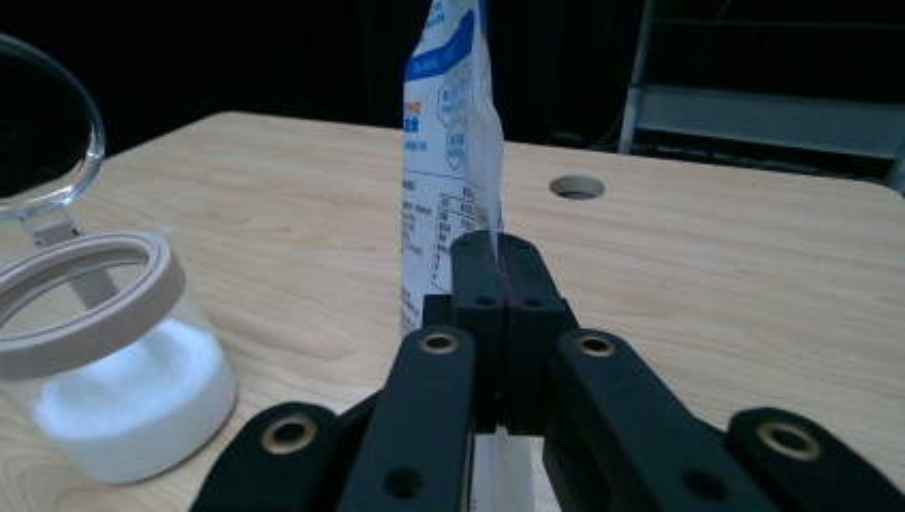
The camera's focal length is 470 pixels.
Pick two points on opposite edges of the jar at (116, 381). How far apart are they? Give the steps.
Actual span ≈ 11.4 cm
Endpoints: (51, 248), (160, 470)
Span in pixels = √((160 − 51)² + (470 − 248)²) = 247 px
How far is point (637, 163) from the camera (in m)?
0.456
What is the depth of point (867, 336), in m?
0.258
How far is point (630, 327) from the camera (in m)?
0.276
